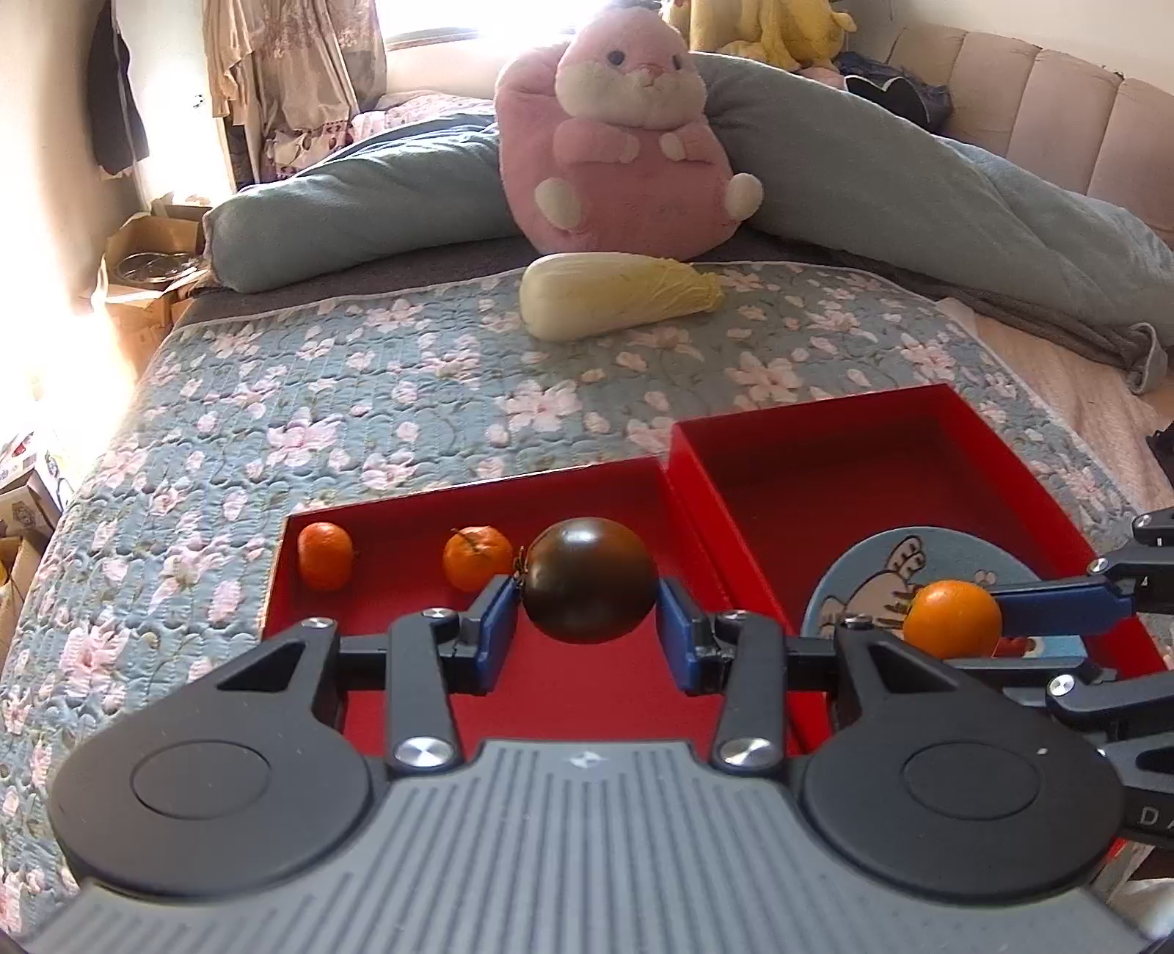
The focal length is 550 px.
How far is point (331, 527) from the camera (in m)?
0.30
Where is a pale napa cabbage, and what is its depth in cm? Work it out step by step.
Position in the image: (617, 294)
Endpoints: (616, 252), (625, 329)
Size in the image = sqrt((625 - 616)^2 + (329 - 252)^2) = 78 px
Actual size ≈ 7.5 cm
Distance = focal length * actual size / size in the image = 550 * 7.5 / 78 = 52.9 cm
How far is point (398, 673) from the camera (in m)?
0.08
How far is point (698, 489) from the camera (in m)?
0.29
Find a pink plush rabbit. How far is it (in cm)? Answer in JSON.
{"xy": [624, 140], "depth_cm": 55.9}
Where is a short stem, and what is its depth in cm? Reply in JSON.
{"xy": [465, 537], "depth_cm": 29.2}
